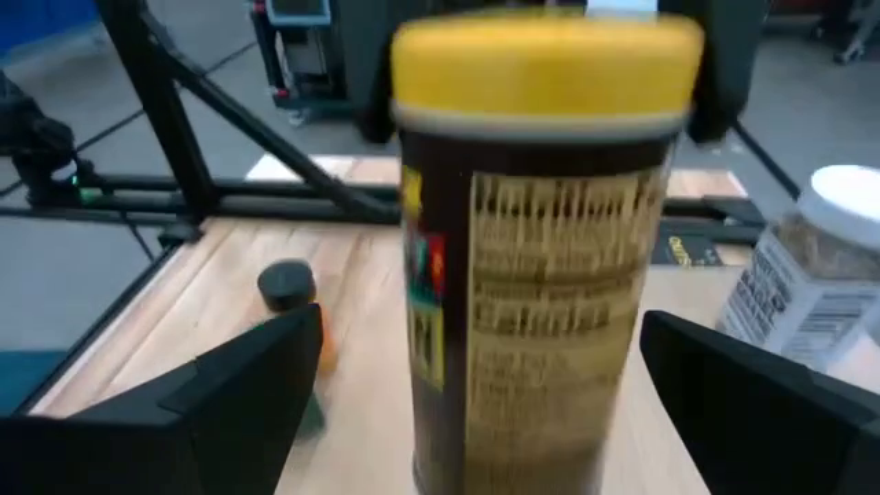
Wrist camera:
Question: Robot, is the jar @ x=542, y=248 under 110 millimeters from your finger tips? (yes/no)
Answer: Yes.

